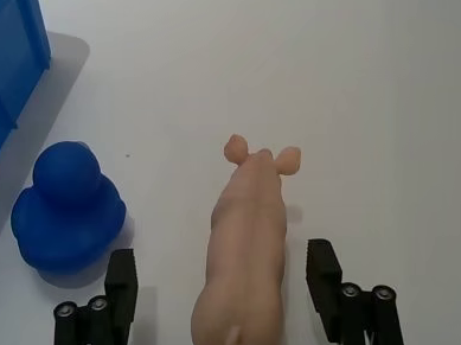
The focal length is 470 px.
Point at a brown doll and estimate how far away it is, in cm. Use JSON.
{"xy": [237, 319], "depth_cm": 15.6}
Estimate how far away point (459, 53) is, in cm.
30.4
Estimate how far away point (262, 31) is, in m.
0.309
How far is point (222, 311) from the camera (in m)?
0.156
